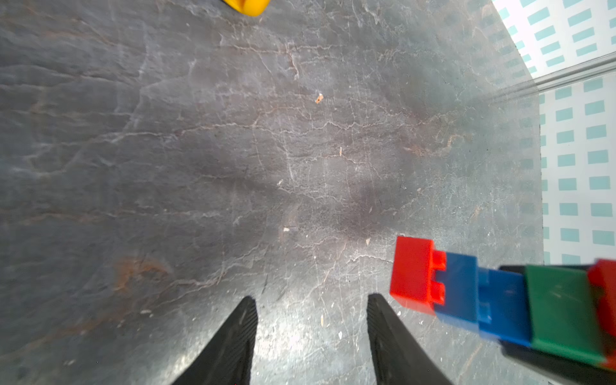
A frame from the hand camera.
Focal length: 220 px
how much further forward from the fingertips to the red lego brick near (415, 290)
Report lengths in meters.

0.013 meters ahead.

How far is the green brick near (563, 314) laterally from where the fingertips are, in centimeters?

It comes to 10.8 centimeters right.

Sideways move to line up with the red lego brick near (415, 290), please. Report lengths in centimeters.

From here, 5.4 centimeters right.

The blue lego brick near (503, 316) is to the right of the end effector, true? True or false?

True

